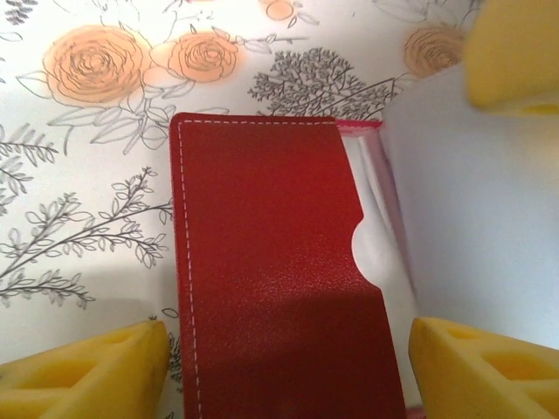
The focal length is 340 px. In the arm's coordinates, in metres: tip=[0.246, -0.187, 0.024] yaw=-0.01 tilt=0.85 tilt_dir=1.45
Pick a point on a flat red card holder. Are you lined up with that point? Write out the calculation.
Flat red card holder: pixel (272, 279)
Where the gripper would land, going straight down: (289, 334)
Gap right in the image ≈ -0.005 m
Gap up in the image ≈ 0.015 m
Image right, in the arm's axes = (cos(yaw), sin(yaw)) = (cos(-0.01), sin(-0.01)) = (1.000, -0.010)
Image up, in the arm's axes = (-sin(yaw), cos(yaw)) = (0.010, 1.000)
Move = gap right × image right + gap up × image up = -0.005 × (1.000, -0.010) + 0.015 × (0.010, 1.000) = (-0.005, 0.015) m
Target = tip + move = (0.246, -0.187) + (-0.005, 0.015) = (0.241, -0.172) m
Length of the move = √((-0.005)² + 0.015²) = 0.016 m
Lined up (within 0.02 m)? 0.016 < 0.02, so yes
